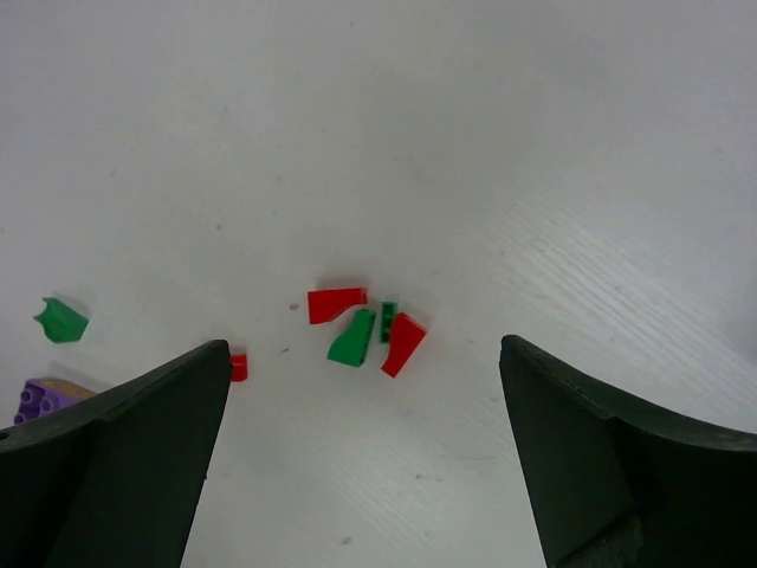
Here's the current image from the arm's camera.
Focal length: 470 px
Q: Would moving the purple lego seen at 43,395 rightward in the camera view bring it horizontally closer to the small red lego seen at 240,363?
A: Yes
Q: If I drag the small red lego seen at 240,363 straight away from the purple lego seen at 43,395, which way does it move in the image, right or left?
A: Right
